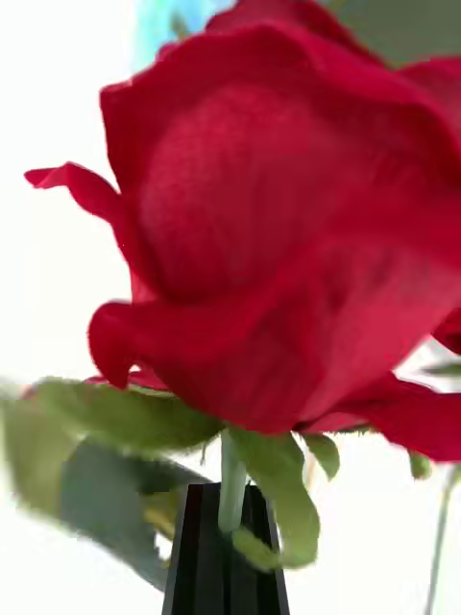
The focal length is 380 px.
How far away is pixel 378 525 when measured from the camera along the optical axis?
20.7 cm

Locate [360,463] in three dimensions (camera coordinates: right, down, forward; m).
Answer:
(0.069, 0.082, 0.196)

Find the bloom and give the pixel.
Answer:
(288, 239)

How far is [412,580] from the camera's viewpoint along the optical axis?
0.224 meters

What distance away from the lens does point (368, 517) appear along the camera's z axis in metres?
0.204

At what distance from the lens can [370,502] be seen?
0.203m

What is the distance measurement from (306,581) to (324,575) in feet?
0.034

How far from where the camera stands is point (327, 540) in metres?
0.200

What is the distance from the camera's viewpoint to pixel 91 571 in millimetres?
168

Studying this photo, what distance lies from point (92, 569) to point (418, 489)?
6.85 inches

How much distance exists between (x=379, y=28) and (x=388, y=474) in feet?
0.701

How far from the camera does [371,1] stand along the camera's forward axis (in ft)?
0.497

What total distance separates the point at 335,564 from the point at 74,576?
0.135m

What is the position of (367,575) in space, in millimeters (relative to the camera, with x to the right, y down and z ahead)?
(79, 153, 213)

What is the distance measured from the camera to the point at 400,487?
0.206 m

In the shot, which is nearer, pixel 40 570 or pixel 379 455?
pixel 40 570
